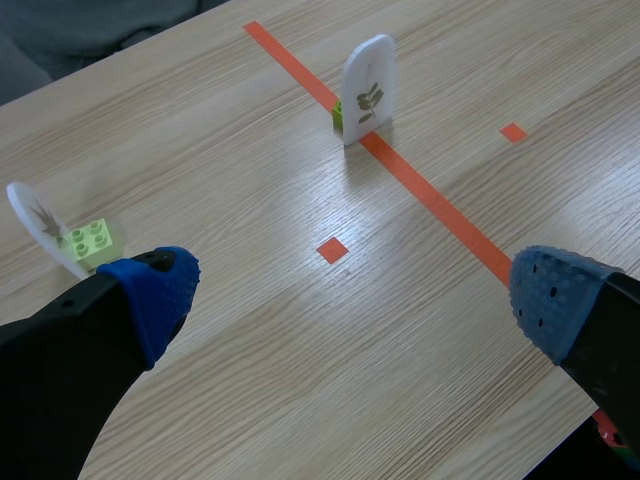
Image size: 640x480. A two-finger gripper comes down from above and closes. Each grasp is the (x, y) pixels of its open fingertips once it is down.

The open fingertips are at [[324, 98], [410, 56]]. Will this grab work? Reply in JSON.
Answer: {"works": true}

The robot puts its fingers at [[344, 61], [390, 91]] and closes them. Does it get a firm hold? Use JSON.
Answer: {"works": true}

